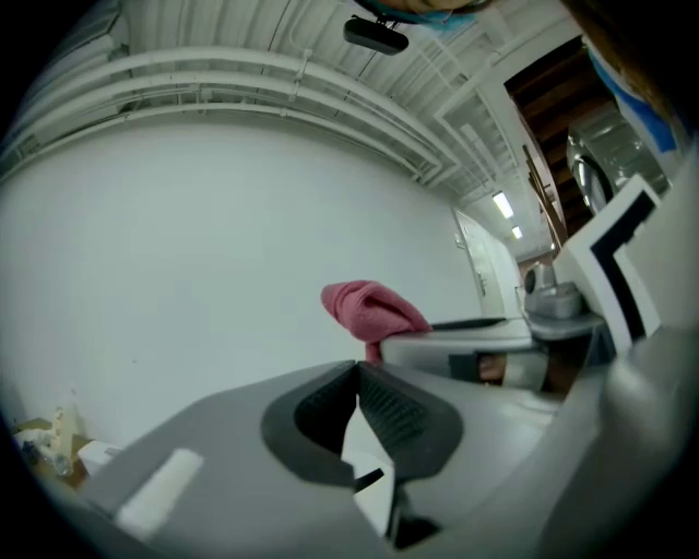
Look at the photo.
<question>How far from the camera would you say pixel (x=370, y=214) is?</question>
<answer>106.1 cm</answer>
<question>Which is more close to camera, pixel (x=390, y=317) or pixel (x=275, y=309)?</question>
<answer>pixel (x=390, y=317)</answer>
<question>If I drew a straight line from pixel (x=265, y=285) to pixel (x=370, y=214), how long would it be?</question>
<answer>79.3 cm</answer>
